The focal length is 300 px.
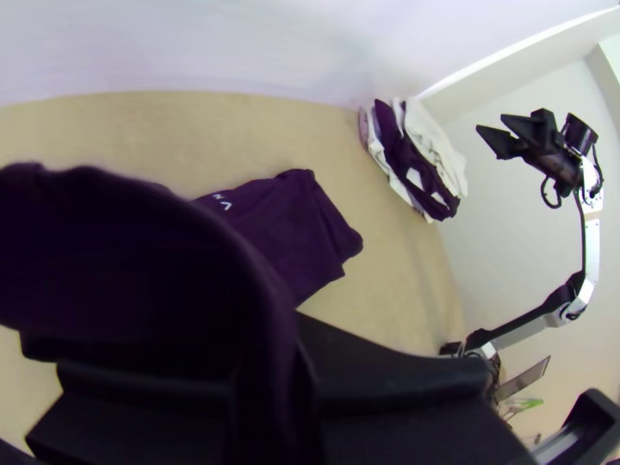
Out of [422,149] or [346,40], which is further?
[422,149]

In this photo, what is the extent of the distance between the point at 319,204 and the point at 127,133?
0.907 feet

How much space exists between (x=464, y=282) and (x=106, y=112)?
2.06 metres

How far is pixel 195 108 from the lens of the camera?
36.2cm

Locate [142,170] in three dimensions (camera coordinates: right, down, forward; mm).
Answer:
(-184, -70, 287)

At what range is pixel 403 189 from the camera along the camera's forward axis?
0.73m

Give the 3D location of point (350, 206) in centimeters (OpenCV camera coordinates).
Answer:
(7.5, -4.9, 55.1)

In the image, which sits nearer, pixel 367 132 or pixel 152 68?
pixel 152 68

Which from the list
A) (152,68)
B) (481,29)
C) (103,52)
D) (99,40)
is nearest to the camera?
(99,40)

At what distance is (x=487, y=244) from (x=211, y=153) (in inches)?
73.28

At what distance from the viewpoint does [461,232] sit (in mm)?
1801

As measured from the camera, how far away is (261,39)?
43.3 centimetres

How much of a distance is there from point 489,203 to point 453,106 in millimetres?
699

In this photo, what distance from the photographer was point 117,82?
35.1 cm

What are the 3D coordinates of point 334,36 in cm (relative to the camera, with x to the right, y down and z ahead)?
(6.2, -39.2, 50.4)

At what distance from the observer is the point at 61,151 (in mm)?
220

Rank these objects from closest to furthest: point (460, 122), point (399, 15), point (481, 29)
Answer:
point (399, 15) < point (481, 29) < point (460, 122)

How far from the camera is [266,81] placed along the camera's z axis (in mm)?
568

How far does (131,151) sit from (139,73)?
0.19m

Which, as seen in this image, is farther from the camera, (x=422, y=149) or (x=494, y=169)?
(x=494, y=169)

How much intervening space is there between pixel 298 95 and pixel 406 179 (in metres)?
0.34

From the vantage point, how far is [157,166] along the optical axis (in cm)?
30.1

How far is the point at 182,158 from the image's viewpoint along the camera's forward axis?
1.078 feet
